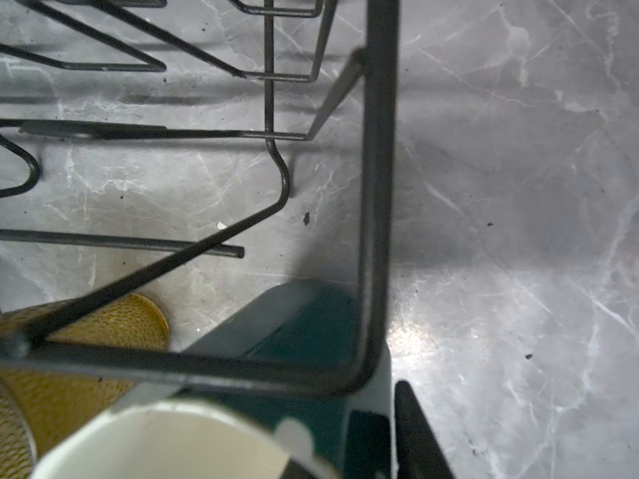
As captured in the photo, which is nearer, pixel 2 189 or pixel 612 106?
pixel 612 106

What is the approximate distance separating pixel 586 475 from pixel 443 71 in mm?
217

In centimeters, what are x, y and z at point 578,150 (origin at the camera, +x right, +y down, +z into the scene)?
(12.5, -4.0, 12.9)

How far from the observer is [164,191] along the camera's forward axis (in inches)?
7.31

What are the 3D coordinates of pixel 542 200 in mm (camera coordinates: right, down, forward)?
(111, -18, 137)

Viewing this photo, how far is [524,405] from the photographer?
0.156 m

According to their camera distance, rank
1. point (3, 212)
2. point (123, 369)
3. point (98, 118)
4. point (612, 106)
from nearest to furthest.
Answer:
point (123, 369)
point (612, 106)
point (98, 118)
point (3, 212)

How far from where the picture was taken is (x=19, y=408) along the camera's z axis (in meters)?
0.123

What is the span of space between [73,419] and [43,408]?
13 mm

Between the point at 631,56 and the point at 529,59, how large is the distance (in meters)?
0.046

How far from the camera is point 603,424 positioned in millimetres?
148

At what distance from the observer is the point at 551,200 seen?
5.34 inches

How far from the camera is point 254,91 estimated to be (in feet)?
0.533

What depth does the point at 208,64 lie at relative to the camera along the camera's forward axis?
16.6 centimetres

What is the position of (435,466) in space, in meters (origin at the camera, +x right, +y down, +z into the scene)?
(0.025, 0.046, 0.065)

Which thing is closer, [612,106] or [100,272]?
[612,106]

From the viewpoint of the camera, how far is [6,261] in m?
0.220

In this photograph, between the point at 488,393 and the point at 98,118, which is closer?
the point at 488,393

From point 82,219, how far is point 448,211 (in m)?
0.209

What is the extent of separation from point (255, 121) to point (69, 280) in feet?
0.488

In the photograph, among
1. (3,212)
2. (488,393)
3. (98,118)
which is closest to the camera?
(488,393)

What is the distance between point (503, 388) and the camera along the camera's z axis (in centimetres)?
15.7

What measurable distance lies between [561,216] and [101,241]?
9.96 inches
